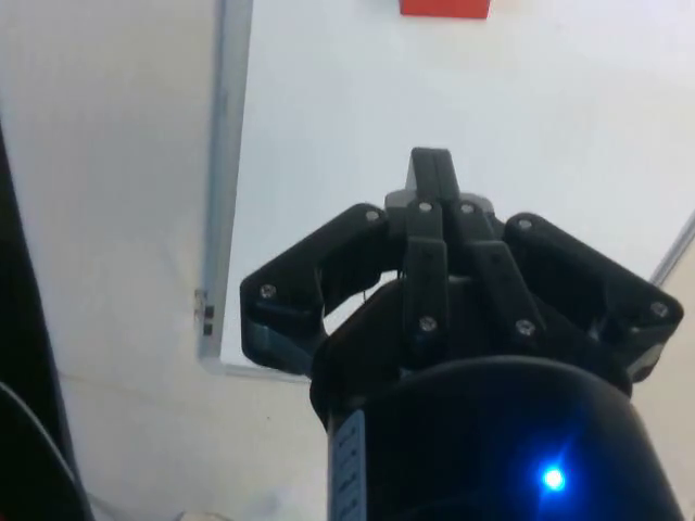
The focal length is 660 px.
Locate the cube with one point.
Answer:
[443, 8]

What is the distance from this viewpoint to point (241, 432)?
74.9cm

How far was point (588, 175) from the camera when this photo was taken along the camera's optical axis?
50.2 centimetres

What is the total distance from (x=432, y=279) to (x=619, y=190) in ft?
1.355

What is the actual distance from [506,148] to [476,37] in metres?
0.088

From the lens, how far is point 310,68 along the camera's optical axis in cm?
45.1

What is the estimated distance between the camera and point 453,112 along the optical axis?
1.538 feet

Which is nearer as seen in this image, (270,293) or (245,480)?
(270,293)

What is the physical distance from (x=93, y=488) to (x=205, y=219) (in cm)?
46.5

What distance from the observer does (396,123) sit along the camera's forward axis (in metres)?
0.475

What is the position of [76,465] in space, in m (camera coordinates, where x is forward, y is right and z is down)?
(0.794, -0.325, 0.230)

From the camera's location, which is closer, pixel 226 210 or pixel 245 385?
pixel 226 210

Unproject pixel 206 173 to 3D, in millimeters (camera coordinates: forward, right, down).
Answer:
(517, -111, -78)

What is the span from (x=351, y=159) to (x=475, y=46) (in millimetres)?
119

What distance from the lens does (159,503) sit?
2.798 ft

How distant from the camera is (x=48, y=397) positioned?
71.9 centimetres

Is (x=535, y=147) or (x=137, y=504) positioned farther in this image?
(x=137, y=504)

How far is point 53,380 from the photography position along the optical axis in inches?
27.07
